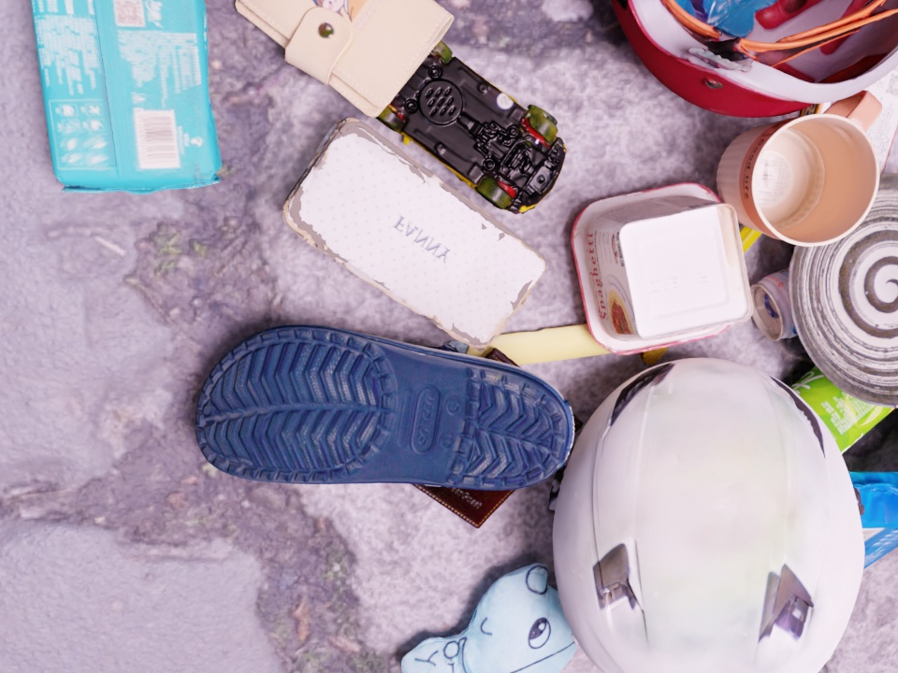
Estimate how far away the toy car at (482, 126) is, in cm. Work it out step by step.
Edge pixels: (409, 78), (554, 184)
Real size ~ 12.1 cm
Apparent size = sqrt((554 - 409)**2 + (184 - 78)**2) = 180 px
Focal length ~ 860 px
Distance = focal length * real size / apparent size = 860 * 12.1 / 180 = 57.8 cm
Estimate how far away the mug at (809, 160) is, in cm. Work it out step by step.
Edge pixels: (717, 170), (879, 170)
Real size ~ 11.2 cm
Apparent size = 879 - 717 = 162 px
Distance = focal length * real size / apparent size = 860 * 11.2 / 162 = 59.5 cm
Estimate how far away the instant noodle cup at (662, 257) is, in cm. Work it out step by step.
Edge pixels: (579, 284), (743, 252)
Real size ~ 11.6 cm
Apparent size = sqrt((743 - 579)**2 + (284 - 252)**2) = 167 px
Distance = focal length * real size / apparent size = 860 * 11.6 / 167 = 59.7 cm
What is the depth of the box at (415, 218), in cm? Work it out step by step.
Edge pixels: (310, 163), (514, 313)
Real size ~ 17.3 cm
Apparent size = sqrt((514 - 310)**2 + (313 - 163)**2) = 253 px
Distance = focal length * real size / apparent size = 860 * 17.3 / 253 = 58.8 cm
